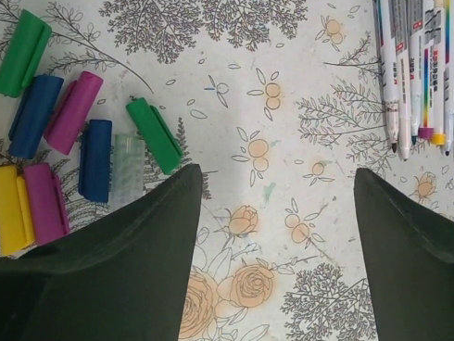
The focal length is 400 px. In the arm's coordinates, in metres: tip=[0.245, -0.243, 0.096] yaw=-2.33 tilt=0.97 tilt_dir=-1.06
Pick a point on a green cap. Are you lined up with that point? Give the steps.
Green cap: at (29, 41)
Spot straight below the gripper: (219, 162)
Gap right in the image ≈ -0.095 m
Gap up in the image ≈ 0.058 m
Image right, in the arm's axes = (cos(yaw), sin(yaw)) = (cos(-2.33), sin(-2.33)) = (-0.688, -0.725)
Image up, in the arm's axes = (-sin(yaw), cos(yaw)) = (0.725, -0.688)
Move = gap right · image right + gap up · image up = -0.095 · (-0.688, -0.725) + 0.058 · (0.725, -0.688) = (0.107, 0.029) m
Goal = tip + move = (0.245, -0.243) + (0.107, 0.029) = (0.352, -0.214) m
Length of the move = √(0.107² + 0.029²) = 0.111 m
Lined up (within 0.02 m)? 0.111 ≥ 0.02, so no
